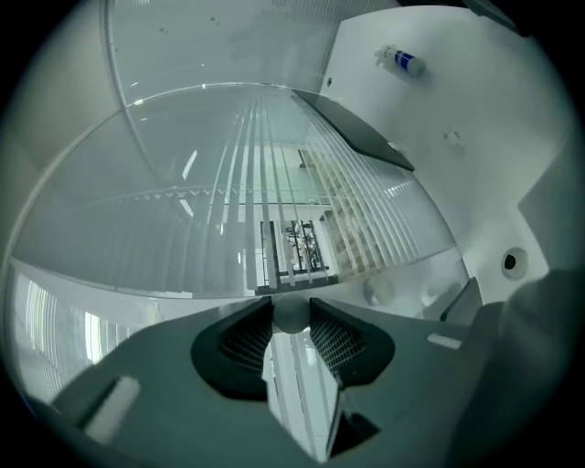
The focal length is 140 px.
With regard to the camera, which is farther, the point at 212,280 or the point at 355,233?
the point at 355,233

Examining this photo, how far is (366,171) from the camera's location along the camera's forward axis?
9.70 inches

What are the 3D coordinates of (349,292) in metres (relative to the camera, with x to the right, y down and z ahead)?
(0.056, 0.061, 0.125)

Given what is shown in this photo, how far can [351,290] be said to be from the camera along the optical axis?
12.7cm

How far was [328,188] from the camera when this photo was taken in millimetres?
217

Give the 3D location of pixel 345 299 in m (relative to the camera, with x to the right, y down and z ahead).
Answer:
(0.051, 0.066, 0.121)

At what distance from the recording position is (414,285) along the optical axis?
0.14 meters

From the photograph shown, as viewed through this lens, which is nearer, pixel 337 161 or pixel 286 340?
pixel 286 340

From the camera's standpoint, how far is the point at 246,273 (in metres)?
0.14

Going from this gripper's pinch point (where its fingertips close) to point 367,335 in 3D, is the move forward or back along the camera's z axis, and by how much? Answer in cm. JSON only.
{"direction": "back", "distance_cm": 6.7}

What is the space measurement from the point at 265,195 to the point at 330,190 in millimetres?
103

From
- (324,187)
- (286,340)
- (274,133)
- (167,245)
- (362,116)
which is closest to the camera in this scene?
(286,340)

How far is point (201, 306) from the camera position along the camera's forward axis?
9.1 cm

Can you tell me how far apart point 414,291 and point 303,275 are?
0.15 m

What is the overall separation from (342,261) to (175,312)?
173 mm

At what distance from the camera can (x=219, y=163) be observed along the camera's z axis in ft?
0.70

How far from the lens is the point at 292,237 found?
16.4 cm

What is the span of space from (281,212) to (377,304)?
0.510 feet

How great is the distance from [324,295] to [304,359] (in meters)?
0.06

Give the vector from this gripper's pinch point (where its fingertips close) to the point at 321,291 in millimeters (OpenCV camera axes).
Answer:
(18, 2, 11)

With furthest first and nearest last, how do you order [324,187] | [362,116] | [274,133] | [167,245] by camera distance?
1. [362,116]
2. [274,133]
3. [324,187]
4. [167,245]

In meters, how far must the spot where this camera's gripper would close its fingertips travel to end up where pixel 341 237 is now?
0.10

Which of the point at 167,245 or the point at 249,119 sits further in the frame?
the point at 249,119

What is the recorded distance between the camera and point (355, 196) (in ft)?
0.71

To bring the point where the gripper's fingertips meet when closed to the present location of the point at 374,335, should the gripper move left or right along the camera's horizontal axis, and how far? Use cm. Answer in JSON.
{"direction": "right", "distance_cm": 2.4}

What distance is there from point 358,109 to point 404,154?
0.32 m

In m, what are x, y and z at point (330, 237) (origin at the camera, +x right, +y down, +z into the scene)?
(0.048, 0.008, 0.172)
